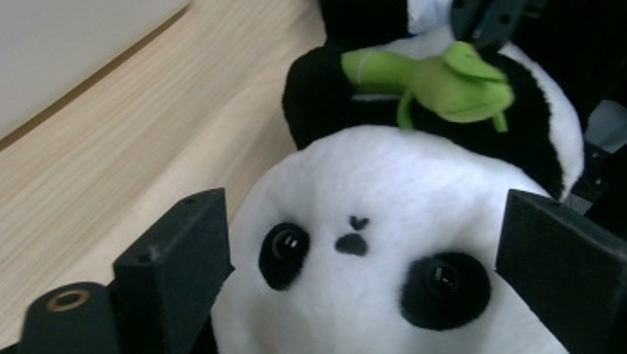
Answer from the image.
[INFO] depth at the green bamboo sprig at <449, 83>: 11 centimetres
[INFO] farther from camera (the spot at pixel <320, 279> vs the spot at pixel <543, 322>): The spot at pixel <320, 279>
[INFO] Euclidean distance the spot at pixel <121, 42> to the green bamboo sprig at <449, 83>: 24 centimetres
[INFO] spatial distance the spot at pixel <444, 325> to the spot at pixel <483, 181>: 4 centimetres
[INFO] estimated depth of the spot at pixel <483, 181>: 10 centimetres
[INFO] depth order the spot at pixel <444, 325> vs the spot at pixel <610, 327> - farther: The spot at pixel <444, 325>
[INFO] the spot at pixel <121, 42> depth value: 27 centimetres
